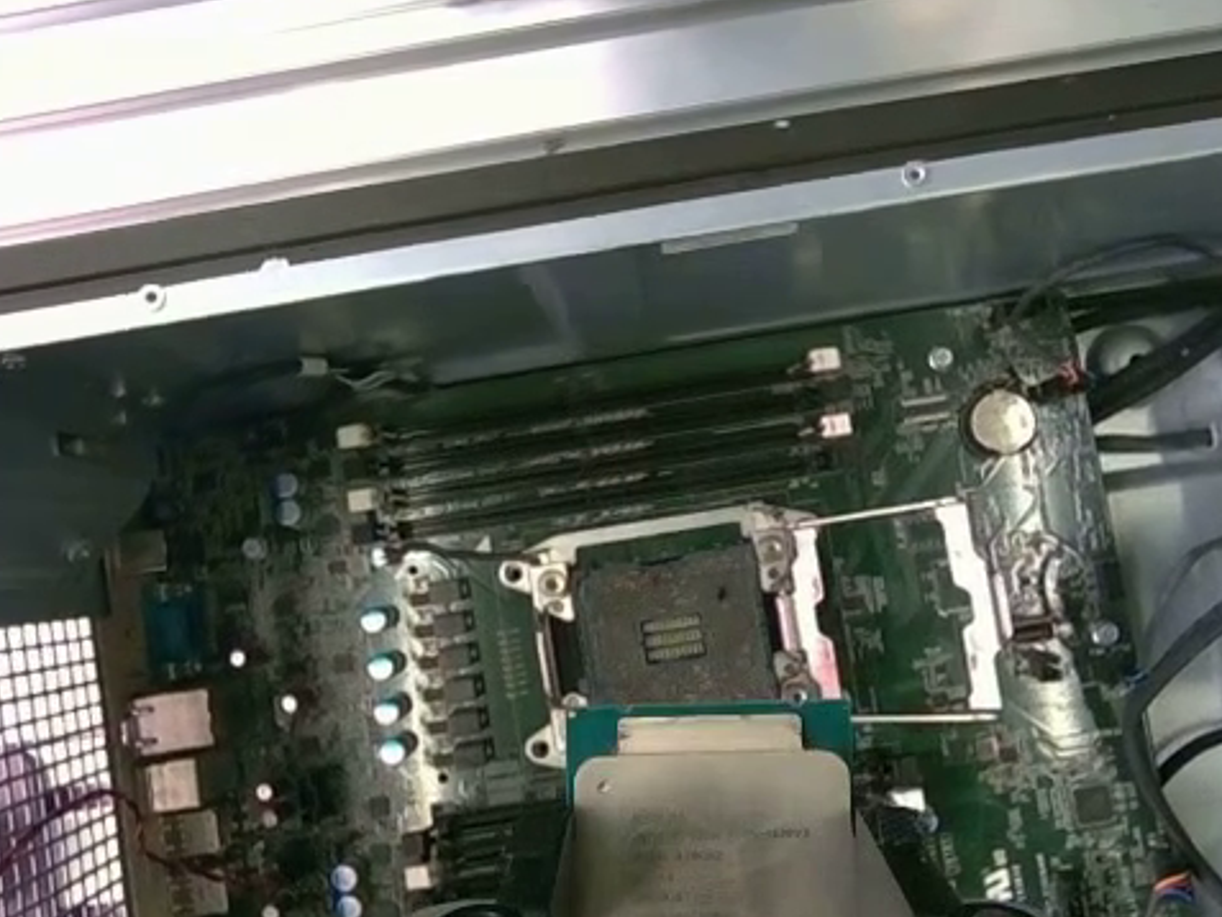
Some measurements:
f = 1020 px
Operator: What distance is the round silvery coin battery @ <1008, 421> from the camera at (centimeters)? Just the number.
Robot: 32.0
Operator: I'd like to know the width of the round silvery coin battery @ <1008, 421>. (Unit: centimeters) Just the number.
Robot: 2.1
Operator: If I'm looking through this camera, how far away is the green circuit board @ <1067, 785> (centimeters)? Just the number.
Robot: 31.6
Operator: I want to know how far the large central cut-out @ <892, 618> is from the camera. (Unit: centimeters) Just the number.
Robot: 32.1
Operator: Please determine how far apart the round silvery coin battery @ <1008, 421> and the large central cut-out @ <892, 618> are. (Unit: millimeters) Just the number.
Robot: 72
